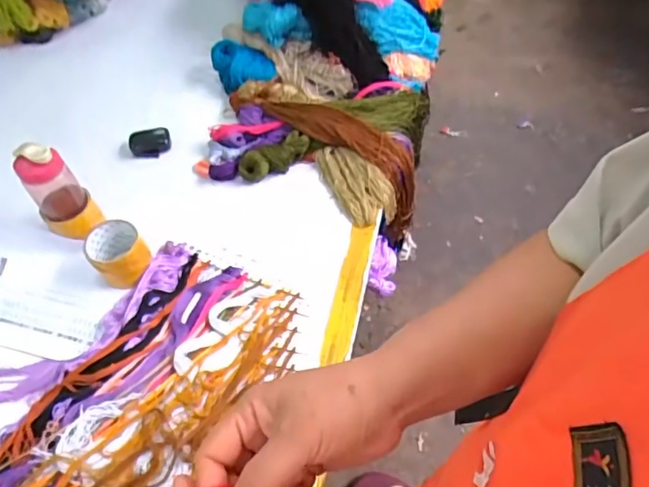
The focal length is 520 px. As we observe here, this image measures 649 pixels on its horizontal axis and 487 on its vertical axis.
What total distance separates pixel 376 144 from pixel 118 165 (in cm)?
50.2

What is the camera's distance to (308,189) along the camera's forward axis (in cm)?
95.6

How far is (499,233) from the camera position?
1729 mm

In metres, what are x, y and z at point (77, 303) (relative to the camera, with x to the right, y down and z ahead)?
(-0.395, 0.095, 0.834)

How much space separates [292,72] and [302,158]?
228 millimetres

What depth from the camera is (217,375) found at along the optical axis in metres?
0.715

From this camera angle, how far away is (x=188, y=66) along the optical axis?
1.245 meters

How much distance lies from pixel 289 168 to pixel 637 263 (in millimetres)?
755

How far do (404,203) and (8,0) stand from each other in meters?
1.037

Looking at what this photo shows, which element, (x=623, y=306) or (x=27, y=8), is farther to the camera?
(x=27, y=8)

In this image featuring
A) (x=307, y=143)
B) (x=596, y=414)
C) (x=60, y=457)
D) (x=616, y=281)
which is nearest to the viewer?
(x=596, y=414)

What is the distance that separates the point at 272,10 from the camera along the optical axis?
105.4 centimetres

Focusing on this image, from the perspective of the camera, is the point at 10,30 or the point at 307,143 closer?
the point at 307,143

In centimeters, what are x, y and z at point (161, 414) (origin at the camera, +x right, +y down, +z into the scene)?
(-20.7, 21.8, 66.3)

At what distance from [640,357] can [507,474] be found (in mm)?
81

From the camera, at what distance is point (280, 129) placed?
98.9cm

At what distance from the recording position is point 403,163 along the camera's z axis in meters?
0.976

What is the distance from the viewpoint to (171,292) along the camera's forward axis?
0.815 meters

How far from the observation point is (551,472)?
22.6 centimetres

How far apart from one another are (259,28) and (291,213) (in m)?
0.418

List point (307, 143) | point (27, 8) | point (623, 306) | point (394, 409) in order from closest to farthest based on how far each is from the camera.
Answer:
point (623, 306) < point (394, 409) < point (307, 143) < point (27, 8)

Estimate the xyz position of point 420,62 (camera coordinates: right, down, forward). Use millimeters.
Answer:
(206, -387, 1119)

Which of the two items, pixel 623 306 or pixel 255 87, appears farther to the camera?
pixel 255 87
